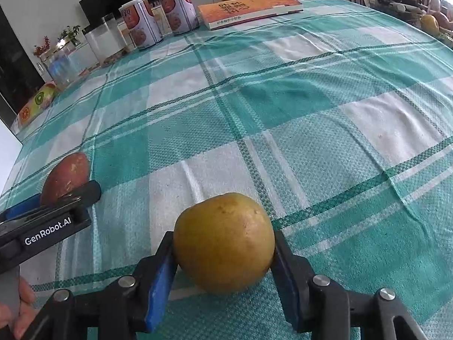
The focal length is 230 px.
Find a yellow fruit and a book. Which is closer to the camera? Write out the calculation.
Yellow fruit: at (224, 238), depth ≈ 9.1 cm
Book: at (224, 14), depth ≈ 38.1 cm
Comparison: 9.1 < 38.1
Answer: yellow fruit
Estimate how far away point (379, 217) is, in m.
0.11
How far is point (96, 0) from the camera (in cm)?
178.2
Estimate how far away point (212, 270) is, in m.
0.09
